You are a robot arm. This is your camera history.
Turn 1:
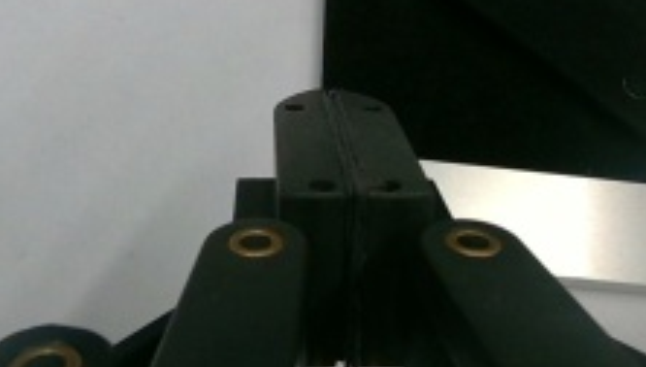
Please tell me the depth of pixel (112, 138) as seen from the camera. 16.1 cm
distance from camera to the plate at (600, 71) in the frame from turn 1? 19.5 cm
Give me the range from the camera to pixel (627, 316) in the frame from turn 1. 16.9 cm
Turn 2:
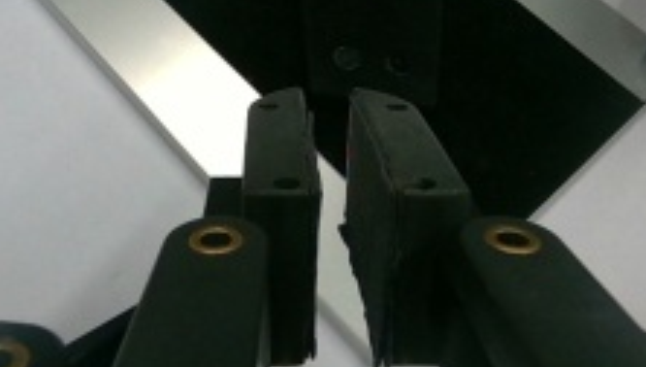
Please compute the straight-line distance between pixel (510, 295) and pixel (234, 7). 16.7 cm
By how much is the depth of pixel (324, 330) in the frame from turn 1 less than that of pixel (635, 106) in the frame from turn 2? 13.0 cm
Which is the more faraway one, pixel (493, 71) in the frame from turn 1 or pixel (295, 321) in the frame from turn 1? Pixel (493, 71) in the frame from turn 1
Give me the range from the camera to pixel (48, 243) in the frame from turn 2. 16.2 cm
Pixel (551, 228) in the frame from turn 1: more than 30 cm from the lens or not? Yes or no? No
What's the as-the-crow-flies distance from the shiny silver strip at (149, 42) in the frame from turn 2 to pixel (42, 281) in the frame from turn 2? 8.3 cm
